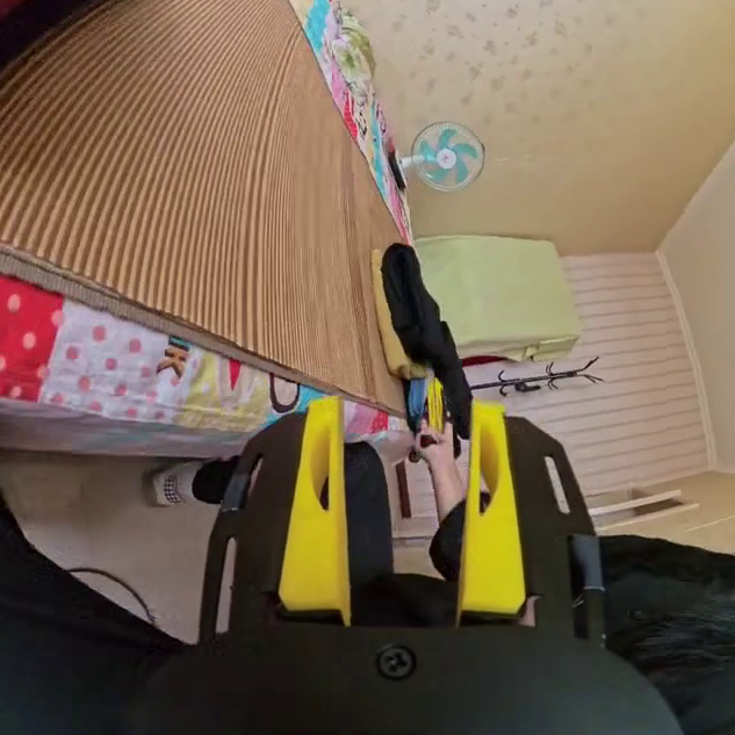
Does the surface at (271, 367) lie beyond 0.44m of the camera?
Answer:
no
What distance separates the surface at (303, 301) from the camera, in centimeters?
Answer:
about 41.0cm
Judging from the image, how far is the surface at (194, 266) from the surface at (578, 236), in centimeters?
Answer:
about 273.3cm
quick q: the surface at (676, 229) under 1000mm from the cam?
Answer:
no
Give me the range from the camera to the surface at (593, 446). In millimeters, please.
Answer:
about 2030mm
